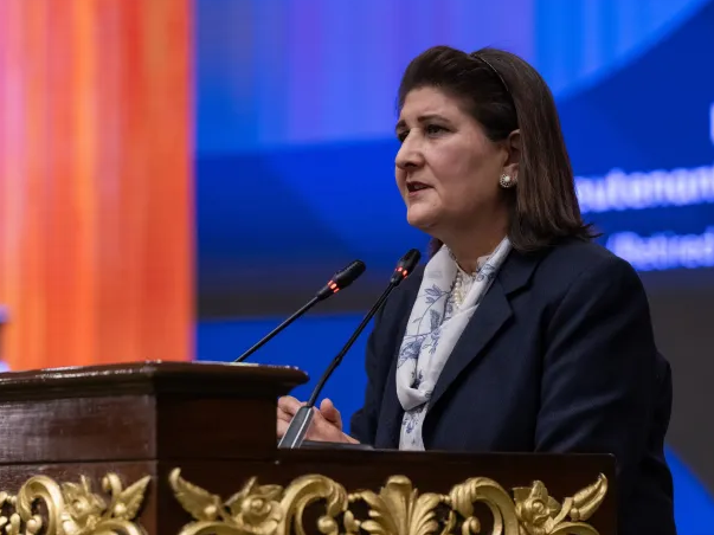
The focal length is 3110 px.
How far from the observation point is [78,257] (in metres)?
11.4

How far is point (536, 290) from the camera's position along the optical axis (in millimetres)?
4262

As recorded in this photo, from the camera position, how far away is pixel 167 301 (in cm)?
1111

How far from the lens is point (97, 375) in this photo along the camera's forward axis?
320cm

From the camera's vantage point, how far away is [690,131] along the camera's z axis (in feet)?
31.4

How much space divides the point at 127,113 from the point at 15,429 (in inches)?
312

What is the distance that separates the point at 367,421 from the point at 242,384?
5.22ft

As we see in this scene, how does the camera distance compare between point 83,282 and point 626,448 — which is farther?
point 83,282

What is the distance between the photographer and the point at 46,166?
11.5 m

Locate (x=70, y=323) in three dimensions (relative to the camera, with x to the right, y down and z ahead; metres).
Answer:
(-1.05, 0.21, 11.43)

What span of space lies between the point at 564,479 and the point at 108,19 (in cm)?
794

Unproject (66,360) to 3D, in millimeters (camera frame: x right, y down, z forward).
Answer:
(-1062, 340, 11372)

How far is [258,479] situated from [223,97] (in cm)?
789

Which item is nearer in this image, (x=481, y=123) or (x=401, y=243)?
(x=481, y=123)

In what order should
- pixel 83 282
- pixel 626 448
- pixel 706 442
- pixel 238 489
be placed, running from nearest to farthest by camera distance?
pixel 238 489 → pixel 626 448 → pixel 706 442 → pixel 83 282

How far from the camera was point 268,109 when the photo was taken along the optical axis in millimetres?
10893

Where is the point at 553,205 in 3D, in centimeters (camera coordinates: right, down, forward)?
(28, -9, 445)

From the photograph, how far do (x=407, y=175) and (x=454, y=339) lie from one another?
0.30 meters

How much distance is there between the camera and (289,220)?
10688mm

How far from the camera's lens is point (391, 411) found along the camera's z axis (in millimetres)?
4566

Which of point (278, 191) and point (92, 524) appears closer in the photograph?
point (92, 524)

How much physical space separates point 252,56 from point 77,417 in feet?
25.5

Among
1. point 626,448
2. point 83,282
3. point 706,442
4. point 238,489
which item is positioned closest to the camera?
point 238,489
